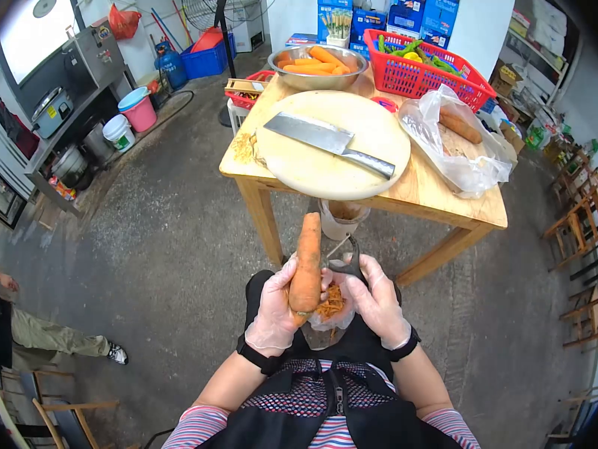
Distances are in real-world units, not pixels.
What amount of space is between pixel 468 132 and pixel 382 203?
41.0 cm

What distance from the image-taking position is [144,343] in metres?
0.833

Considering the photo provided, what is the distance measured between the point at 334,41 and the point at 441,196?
27.81 inches

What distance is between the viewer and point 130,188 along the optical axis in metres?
1.279

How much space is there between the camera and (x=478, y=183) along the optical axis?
40.6cm

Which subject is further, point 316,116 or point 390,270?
point 390,270

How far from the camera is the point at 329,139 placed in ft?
1.573

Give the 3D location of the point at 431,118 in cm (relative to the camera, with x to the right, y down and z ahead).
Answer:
(32.9, -26.3, 45.8)

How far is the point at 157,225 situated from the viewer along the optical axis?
1211 mm

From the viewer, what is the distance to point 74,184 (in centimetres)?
103.3

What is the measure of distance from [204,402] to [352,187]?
0.470 m

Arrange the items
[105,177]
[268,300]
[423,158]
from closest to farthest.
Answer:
1. [268,300]
2. [423,158]
3. [105,177]

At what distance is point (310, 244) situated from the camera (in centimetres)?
35.0

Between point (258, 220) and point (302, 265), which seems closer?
point (302, 265)

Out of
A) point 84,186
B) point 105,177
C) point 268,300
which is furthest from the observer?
point 105,177

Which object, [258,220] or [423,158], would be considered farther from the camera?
[258,220]

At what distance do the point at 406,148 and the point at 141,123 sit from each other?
2.005 meters

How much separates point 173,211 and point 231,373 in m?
1.226

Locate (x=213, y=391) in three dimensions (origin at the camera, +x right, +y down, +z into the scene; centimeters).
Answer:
(-13.0, 25.5, 26.7)

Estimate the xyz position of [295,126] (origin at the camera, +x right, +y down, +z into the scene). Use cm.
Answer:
(-0.7, -23.3, 51.2)

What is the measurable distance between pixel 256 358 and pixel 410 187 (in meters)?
0.463

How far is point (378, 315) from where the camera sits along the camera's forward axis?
286 millimetres

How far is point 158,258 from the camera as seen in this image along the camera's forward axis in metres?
1.112
